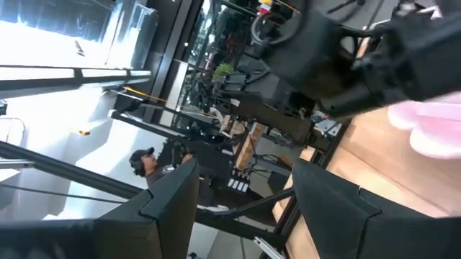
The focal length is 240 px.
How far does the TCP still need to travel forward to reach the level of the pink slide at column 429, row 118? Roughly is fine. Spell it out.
Twenty-four centimetres
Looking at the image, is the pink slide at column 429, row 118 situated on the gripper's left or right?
Right
